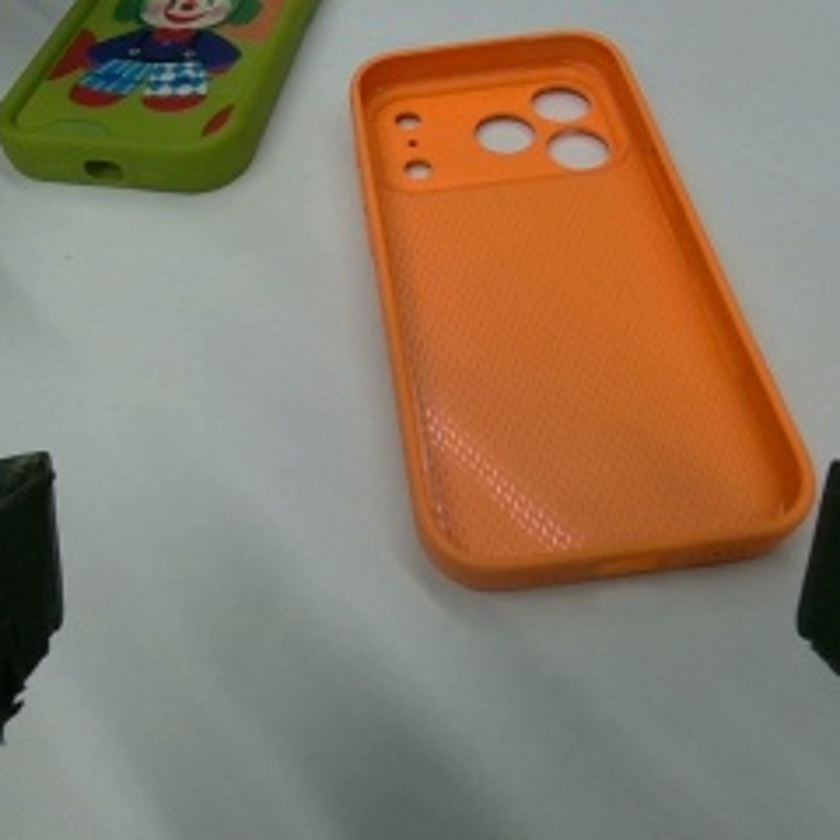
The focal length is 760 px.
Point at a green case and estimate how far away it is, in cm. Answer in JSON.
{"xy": [138, 103], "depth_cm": 21.6}
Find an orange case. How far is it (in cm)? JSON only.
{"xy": [607, 456], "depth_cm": 15.5}
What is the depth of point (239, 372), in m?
0.177
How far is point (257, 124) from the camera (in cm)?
21.6
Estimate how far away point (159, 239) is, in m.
0.202
